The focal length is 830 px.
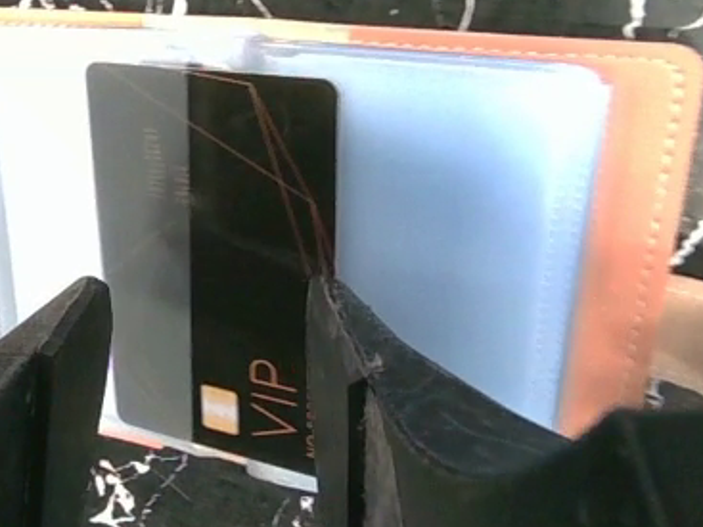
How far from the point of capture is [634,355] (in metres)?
0.155

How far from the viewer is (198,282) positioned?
0.173m

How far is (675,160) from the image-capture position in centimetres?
14.1

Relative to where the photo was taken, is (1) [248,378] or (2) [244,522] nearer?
(1) [248,378]

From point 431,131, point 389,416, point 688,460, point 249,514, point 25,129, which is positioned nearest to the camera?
point 688,460

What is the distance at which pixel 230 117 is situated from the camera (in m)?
0.156

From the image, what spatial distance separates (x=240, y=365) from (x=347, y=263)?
36mm

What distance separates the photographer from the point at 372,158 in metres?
0.152

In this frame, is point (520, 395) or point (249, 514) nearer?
point (520, 395)

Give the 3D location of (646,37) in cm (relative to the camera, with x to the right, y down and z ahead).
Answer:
(4.8, -3.8, 14.2)

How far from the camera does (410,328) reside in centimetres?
16.3

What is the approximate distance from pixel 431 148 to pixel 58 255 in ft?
0.290

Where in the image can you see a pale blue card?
[468, 209]

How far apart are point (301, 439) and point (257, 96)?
0.076m

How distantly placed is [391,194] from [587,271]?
0.119 ft

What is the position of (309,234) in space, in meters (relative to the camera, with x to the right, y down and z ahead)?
(-0.009, -0.006, 0.161)

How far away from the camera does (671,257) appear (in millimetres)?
156

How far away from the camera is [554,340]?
15.7 cm
